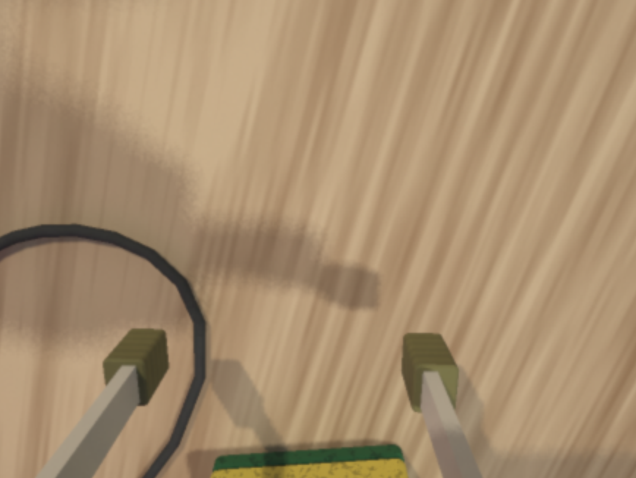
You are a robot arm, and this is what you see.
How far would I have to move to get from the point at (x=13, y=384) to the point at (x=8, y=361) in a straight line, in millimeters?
~9 millimetres.

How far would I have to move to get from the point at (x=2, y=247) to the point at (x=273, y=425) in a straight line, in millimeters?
~104 millimetres.

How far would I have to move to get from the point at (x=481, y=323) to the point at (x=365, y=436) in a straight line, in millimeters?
~56 millimetres.

